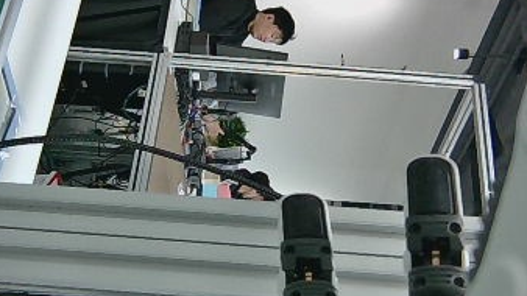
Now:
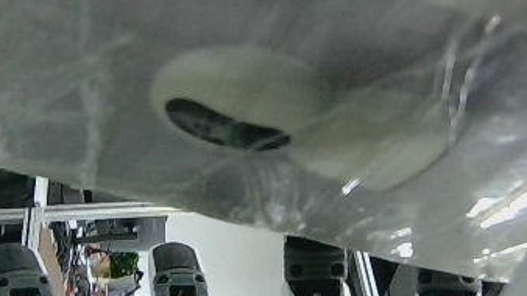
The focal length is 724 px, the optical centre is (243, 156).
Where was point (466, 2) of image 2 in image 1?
out of view
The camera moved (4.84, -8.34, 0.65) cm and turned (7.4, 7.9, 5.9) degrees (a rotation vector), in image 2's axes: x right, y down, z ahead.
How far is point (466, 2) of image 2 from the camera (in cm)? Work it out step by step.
Match in image 1: out of view, so can't triangulate
Depth by eye ~ 13.4 cm
